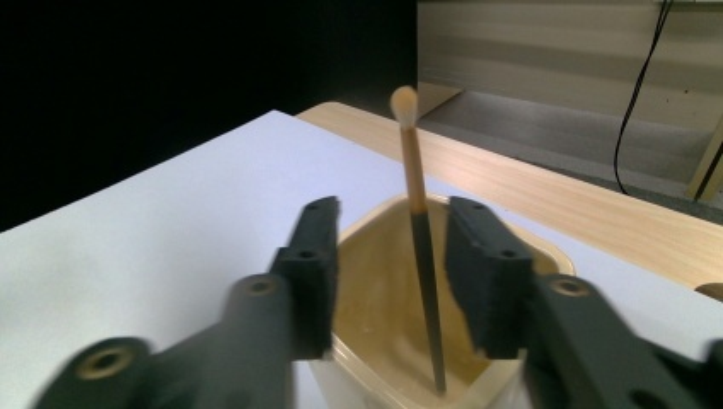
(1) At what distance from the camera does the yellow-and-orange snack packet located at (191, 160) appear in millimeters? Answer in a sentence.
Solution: The camera can't see the yellow-and-orange snack packet from here.
(2) pixel (377, 128) or pixel (179, 237) nearer to camera
Tell me briefly.
Solution: Pixel (179, 237) is closer.
(3) Point to a cream square cup, then give the depth in millimeters.
Solution: (375, 324), 195mm
(4) distance camera pixel (205, 299)
(in millimeters) Tell me briefly.
Solution: About 283mm.
